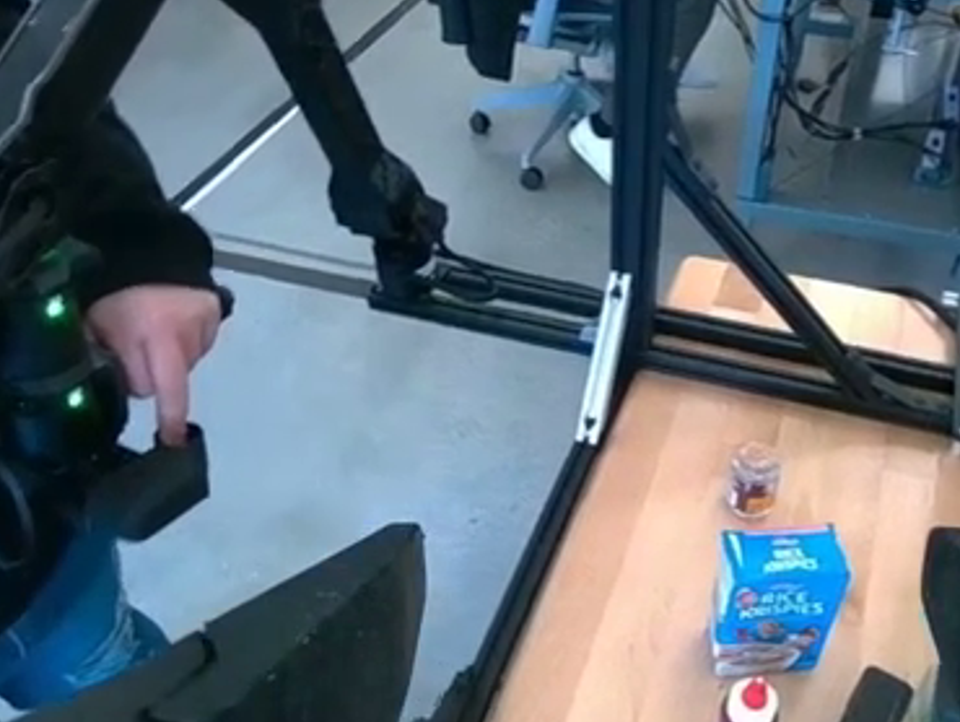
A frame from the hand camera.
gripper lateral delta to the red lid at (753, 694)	Right by 7.5 cm.
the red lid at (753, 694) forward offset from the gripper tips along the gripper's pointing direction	30.2 cm.
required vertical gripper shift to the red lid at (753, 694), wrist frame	Down by 26.3 cm.
